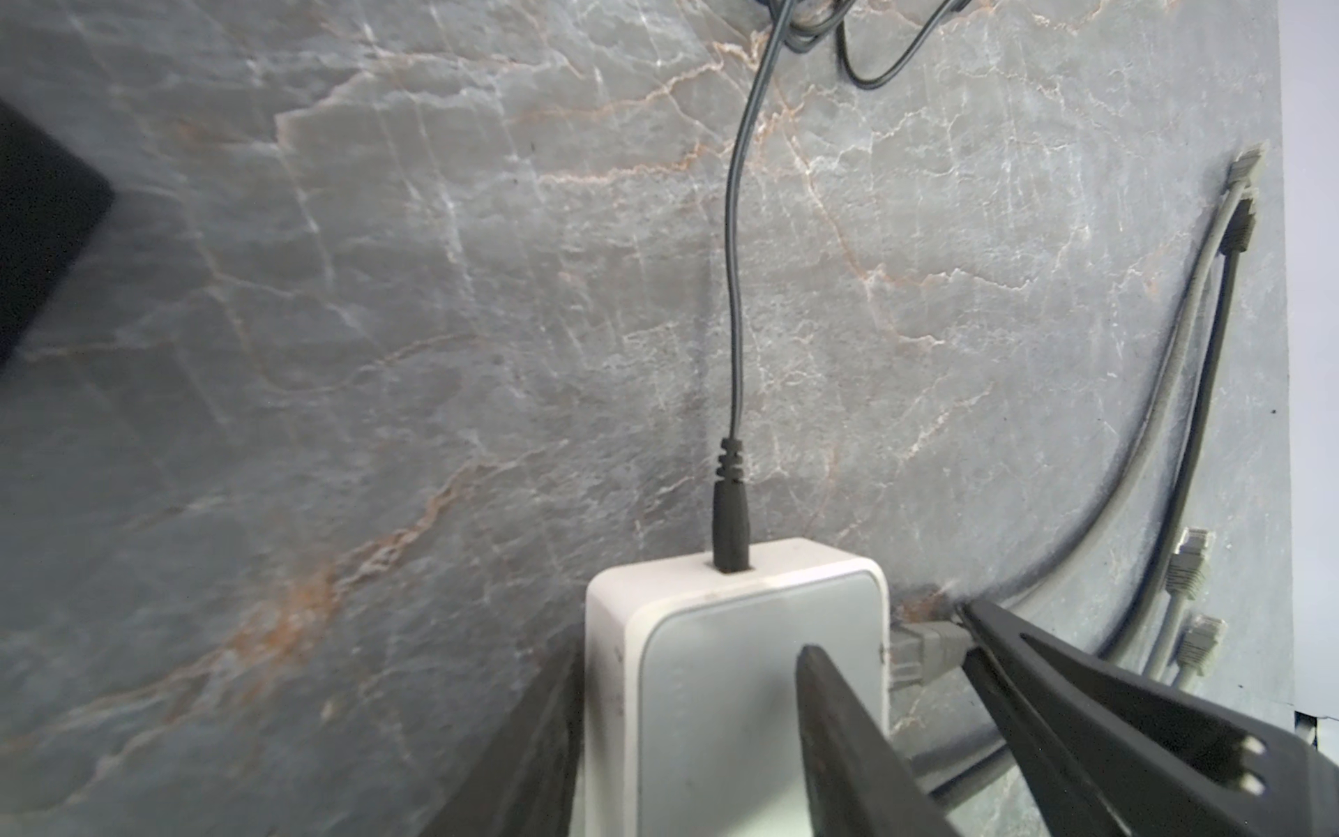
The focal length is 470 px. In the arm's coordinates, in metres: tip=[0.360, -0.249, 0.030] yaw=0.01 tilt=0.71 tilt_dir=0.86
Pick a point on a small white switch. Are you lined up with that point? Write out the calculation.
Small white switch: pixel (724, 653)
Spot straight below the gripper: (674, 684)
Error right in the image: about 0.005 m
Error up in the image: about 0.008 m
Image right, in the arm's axes = (cos(yaw), sin(yaw)) = (cos(0.01), sin(0.01)) = (1.000, 0.010)
Image up, in the arm's axes = (-sin(yaw), cos(yaw)) = (-0.010, 1.000)
Move = error right * image right + error up * image up = 0.005 * (1.000, 0.010) + 0.008 * (-0.010, 1.000) = (0.005, 0.008) m
Goal = tip + move = (0.360, -0.249) + (0.005, 0.008) = (0.365, -0.241) m
Length of the move = sqrt(0.005^2 + 0.008^2) = 0.009 m
Lined up (within 0.02 m)? 0.009 < 0.02, so yes
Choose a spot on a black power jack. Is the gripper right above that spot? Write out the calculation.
Black power jack: pixel (731, 522)
Spot straight below the gripper: (674, 684)
Error right in the image: about 0.013 m
Error up in the image: about 0.029 m
Image right, in the arm's axes = (cos(yaw), sin(yaw)) = (cos(0.01), sin(0.01)) = (1.000, 0.010)
Image up, in the arm's axes = (-sin(yaw), cos(yaw)) = (-0.010, 1.000)
Move = error right * image right + error up * image up = 0.013 * (1.000, 0.010) + 0.029 * (-0.010, 1.000) = (0.013, 0.029) m
Goal = tip + move = (0.360, -0.249) + (0.013, 0.029) = (0.373, -0.220) m
Length of the move = sqrt(0.013^2 + 0.029^2) = 0.032 m
Lined up (within 0.02 m)? 0.032 >= 0.02, so no
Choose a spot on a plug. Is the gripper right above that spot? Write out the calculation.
Plug: pixel (925, 642)
Spot straight below the gripper: (674, 684)
Error right in the image: about 0.081 m
Error up in the image: about -0.009 m (as if seen from straight overhead; perspective puts the point's pixel above the landing spot)
Image right, in the arm's axes = (cos(yaw), sin(yaw)) = (cos(0.01), sin(0.01)) = (1.000, 0.010)
Image up, in the arm's axes = (-sin(yaw), cos(yaw)) = (-0.010, 1.000)
Move = error right * image right + error up * image up = 0.081 * (1.000, 0.010) + (-0.009) * (-0.010, 1.000) = (0.081, -0.008) m
Goal = tip + move = (0.360, -0.249) + (0.081, -0.008) = (0.441, -0.257) m
Length of the move = sqrt(0.081^2 + (-0.008)^2) = 0.081 m
Lined up (within 0.02 m)? 0.081 >= 0.02, so no
